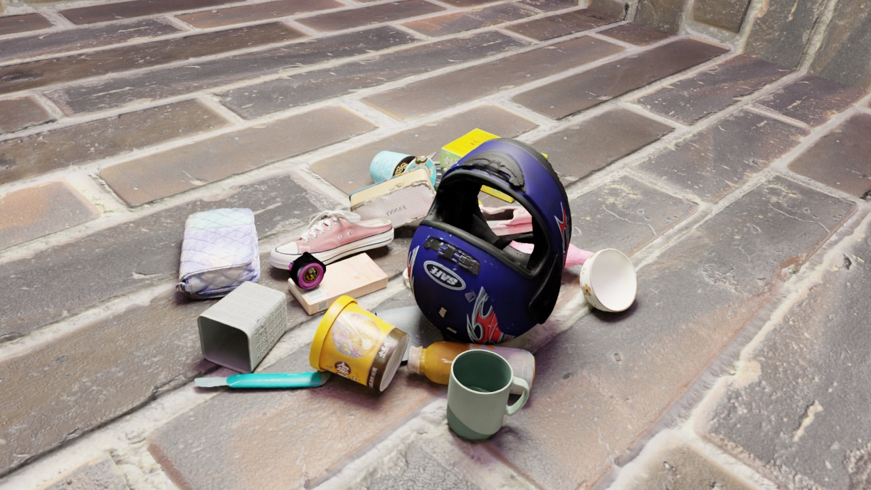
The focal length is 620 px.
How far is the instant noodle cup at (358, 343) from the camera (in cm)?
93.3
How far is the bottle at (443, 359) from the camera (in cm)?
94.4
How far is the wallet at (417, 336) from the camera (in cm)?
103.0
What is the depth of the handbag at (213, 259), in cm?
112.3
